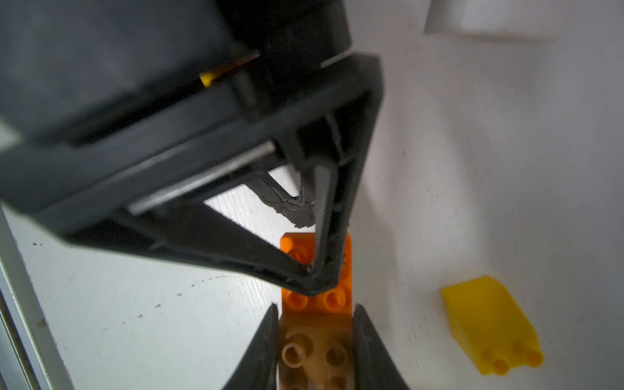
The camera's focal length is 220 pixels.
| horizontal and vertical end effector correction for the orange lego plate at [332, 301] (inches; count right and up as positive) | (0.3, 0.3) |
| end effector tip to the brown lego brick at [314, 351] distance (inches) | 0.5 |
